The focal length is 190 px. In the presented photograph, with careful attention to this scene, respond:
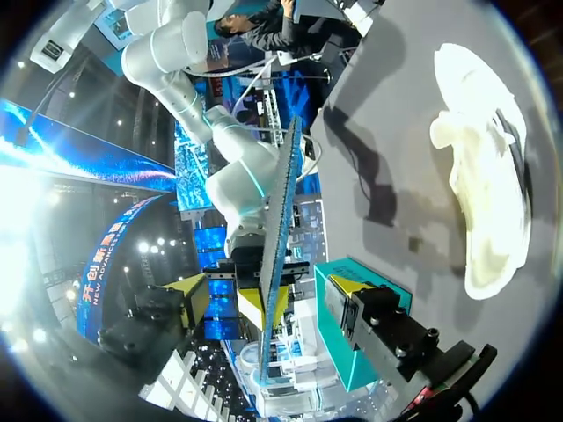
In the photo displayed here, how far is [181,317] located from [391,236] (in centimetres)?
44.8

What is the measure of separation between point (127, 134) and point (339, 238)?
18.410 feet

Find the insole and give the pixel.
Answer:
(283, 220)

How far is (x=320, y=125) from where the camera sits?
0.747 meters

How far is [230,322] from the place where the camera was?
593.6 cm

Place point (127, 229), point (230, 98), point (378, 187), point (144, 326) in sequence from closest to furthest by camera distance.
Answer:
point (144, 326) → point (378, 187) → point (230, 98) → point (127, 229)

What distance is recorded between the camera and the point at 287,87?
7.523 feet

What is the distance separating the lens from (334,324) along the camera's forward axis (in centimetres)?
63.7

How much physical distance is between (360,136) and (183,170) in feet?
7.762

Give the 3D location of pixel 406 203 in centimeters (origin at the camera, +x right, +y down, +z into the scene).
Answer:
(27.1, -1.5, 31.6)

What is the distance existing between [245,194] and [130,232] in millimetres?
5197

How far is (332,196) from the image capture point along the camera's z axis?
2.486ft

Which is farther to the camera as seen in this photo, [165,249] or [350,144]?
[165,249]

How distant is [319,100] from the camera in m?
2.335

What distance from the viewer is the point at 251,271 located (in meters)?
0.218

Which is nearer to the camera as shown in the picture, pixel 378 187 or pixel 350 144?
pixel 378 187

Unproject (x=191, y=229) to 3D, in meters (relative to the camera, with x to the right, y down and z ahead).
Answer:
(-2.973, 0.652, 6.103)

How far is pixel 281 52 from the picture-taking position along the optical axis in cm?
128.0
